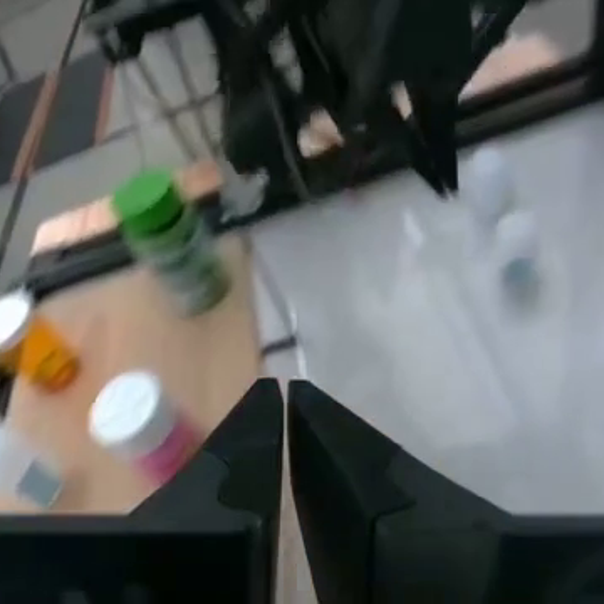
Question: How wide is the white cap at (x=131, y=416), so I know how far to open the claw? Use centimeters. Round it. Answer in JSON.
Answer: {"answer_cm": 4}

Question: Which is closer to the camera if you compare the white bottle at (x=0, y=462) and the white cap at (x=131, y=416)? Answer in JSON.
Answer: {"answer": "white cap"}

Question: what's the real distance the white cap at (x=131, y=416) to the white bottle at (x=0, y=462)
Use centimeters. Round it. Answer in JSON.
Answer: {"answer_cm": 10}

